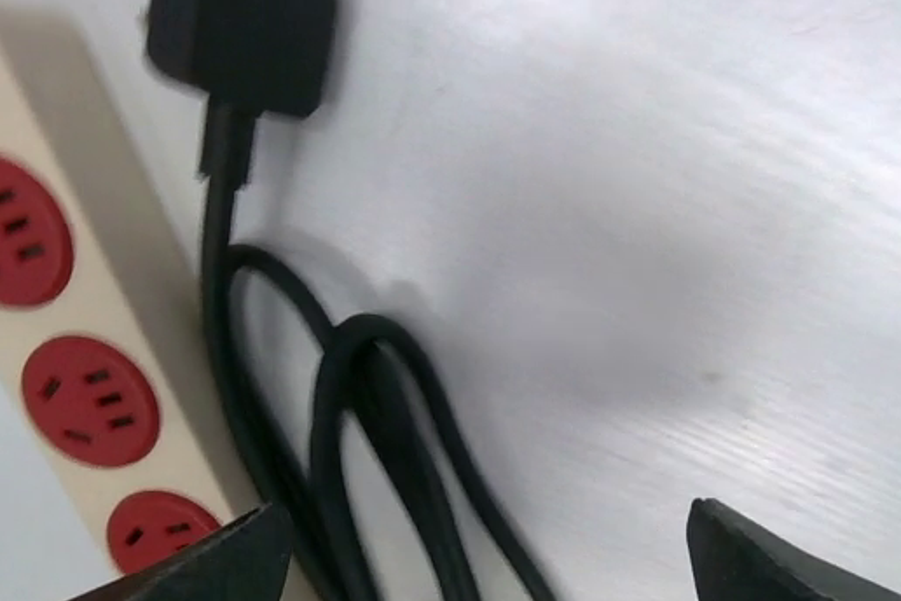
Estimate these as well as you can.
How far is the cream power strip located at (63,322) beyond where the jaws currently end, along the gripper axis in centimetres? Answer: Counting only the direction the gripper points, the cream power strip located at (63,322) is ahead of the jaw tips by 4.4 centimeters.
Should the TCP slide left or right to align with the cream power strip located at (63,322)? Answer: Measured against the claw, the cream power strip located at (63,322) lies left.
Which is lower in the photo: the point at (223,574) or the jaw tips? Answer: The point at (223,574) is lower in the photo.
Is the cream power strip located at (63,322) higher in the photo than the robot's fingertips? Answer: Yes.
